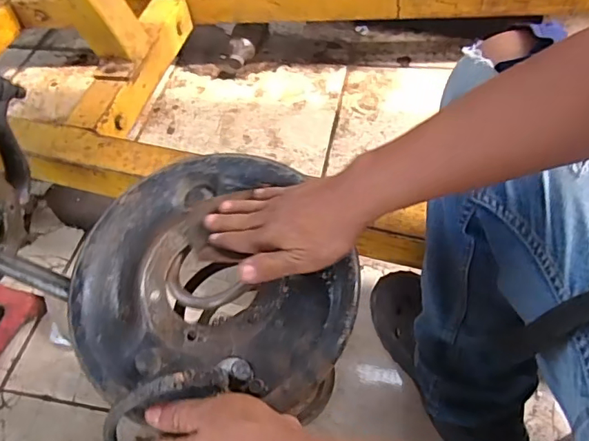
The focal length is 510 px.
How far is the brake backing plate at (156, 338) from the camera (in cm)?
48.5
